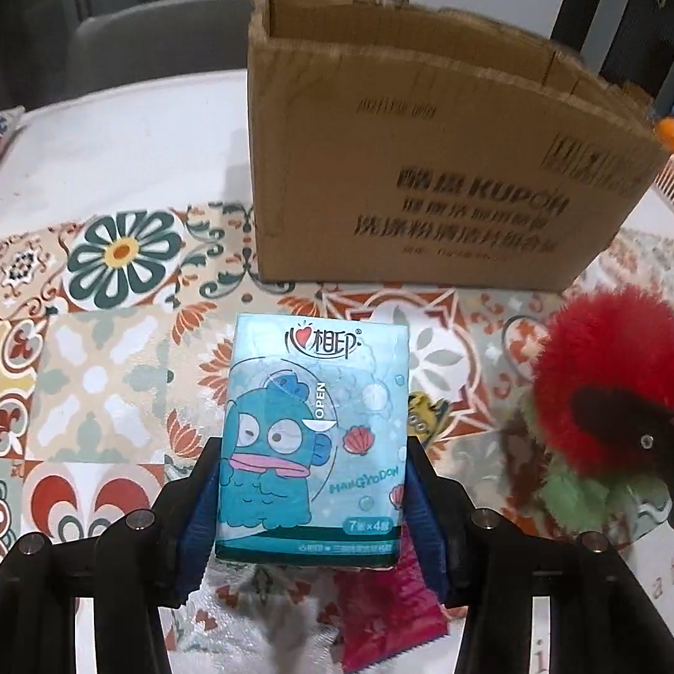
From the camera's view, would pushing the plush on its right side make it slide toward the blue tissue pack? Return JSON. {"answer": "yes"}
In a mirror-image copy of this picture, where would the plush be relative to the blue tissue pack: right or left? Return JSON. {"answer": "left"}
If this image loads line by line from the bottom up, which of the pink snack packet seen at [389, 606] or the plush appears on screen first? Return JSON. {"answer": "the pink snack packet"}
